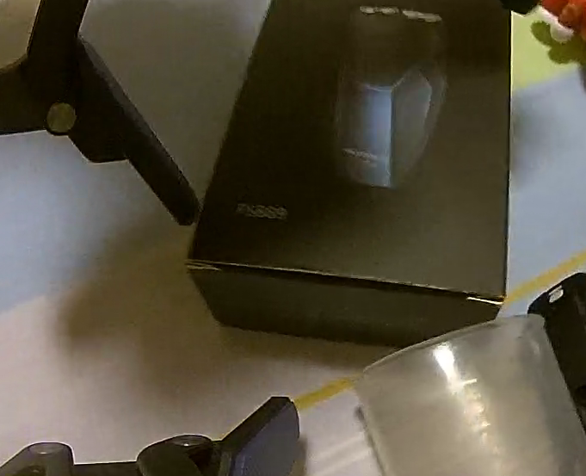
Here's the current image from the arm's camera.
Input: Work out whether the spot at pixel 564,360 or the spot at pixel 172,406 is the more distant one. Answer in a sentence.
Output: The spot at pixel 172,406 is farther.
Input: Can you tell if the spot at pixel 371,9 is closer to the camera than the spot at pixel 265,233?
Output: no
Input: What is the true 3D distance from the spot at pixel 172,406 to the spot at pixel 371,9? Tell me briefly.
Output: Estimated: 131 mm.
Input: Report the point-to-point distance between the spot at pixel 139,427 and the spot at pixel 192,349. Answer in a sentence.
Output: It comes to 28 mm.
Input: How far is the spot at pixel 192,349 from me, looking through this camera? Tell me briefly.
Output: Estimated at 187 mm.
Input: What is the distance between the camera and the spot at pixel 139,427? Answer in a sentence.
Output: It's 177 mm away.
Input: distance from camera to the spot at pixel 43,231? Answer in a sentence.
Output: Its depth is about 213 mm.
